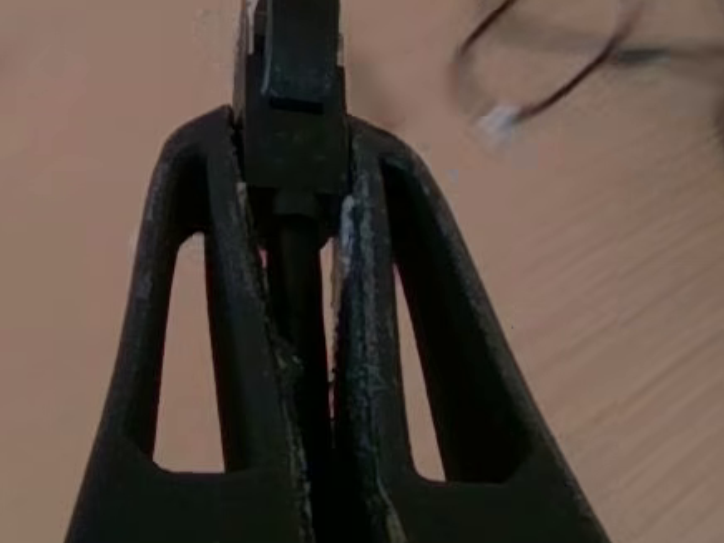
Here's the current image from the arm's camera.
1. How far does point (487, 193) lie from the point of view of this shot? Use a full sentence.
From where the picture was taken, point (487, 193) is about 0.484 meters away.
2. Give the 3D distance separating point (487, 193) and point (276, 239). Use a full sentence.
The vector from point (487, 193) to point (276, 239) has a length of 0.382 meters.
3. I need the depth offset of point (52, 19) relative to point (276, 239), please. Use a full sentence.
Behind point (276, 239), at a greater camera distance, sits point (52, 19), by 0.331 meters.
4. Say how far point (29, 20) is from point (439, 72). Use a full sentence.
Point (29, 20) and point (439, 72) sit about 0.193 meters from each other.
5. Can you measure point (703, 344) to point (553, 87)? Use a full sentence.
The distance from point (703, 344) to point (553, 87) is 0.142 meters.
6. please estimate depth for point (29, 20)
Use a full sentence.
The distance from the camera to point (29, 20) is 0.435 meters.
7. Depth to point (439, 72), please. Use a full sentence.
Seen from the camera, point (439, 72) lies at a depth of 0.515 meters.
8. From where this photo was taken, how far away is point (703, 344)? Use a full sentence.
Looking through the camera, point (703, 344) is about 0.481 meters away.
